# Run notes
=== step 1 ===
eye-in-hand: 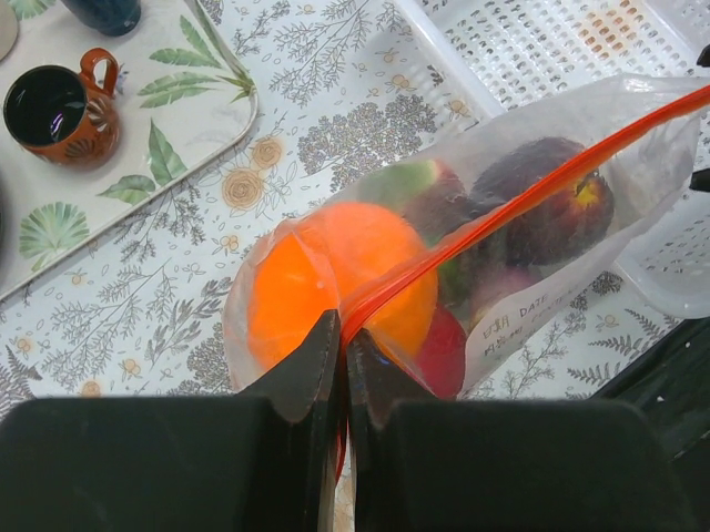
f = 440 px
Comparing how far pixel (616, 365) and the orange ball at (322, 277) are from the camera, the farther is pixel (616, 365).
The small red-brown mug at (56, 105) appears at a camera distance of 38.1 centimeters.
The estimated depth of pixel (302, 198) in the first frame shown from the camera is 40.0 centimeters.
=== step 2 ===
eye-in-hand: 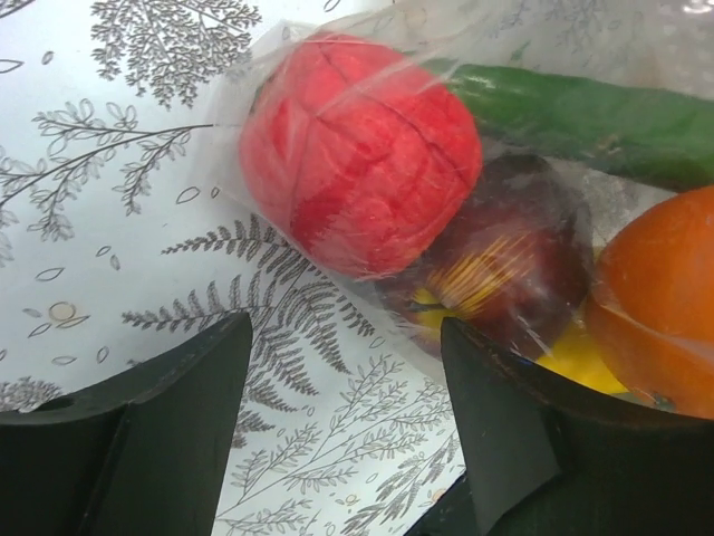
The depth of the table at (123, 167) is 14.0 centimeters.
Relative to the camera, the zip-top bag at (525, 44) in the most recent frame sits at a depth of 18.1 centimeters.
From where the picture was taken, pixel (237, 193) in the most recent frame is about 15.7 centimeters away.
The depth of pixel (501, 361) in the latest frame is 10.1 centimeters.
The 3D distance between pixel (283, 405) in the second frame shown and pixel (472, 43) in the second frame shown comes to 17.4 centimeters.
